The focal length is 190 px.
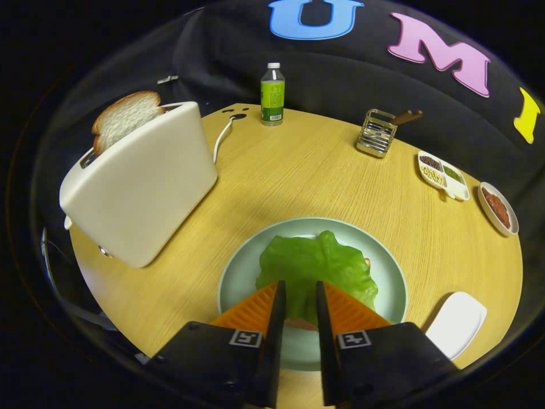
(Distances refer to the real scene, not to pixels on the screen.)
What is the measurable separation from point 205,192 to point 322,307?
252 mm

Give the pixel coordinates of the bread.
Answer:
(301,324)

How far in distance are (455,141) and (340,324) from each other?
0.68 meters

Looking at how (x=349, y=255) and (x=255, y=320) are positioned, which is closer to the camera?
(x=255, y=320)

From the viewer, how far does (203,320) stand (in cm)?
16.2

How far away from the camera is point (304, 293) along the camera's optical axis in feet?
0.46

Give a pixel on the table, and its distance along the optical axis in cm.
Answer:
(301, 170), 33.5 cm

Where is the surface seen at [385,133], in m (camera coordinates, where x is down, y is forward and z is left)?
(-0.187, 0.328, -0.239)

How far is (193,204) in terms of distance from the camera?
26.6cm

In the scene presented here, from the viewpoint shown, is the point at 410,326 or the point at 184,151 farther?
the point at 184,151

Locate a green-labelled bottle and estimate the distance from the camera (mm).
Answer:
(272, 94), 398 mm

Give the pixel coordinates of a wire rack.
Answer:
(378, 133)

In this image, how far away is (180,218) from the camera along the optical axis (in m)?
0.25

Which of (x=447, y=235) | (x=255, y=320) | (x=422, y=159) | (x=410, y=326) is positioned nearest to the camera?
(x=410, y=326)

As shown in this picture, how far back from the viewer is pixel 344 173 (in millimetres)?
326

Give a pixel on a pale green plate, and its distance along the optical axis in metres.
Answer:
(239, 272), 0.189 metres

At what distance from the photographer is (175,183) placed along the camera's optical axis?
0.716ft

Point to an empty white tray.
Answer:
(457, 324)

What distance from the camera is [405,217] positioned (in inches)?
9.64

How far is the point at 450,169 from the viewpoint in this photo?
1.029 feet

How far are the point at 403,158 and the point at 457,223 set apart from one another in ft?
0.76

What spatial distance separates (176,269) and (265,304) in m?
0.16

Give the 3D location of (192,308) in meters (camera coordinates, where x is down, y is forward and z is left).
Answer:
(0.135, 0.172, 0.102)
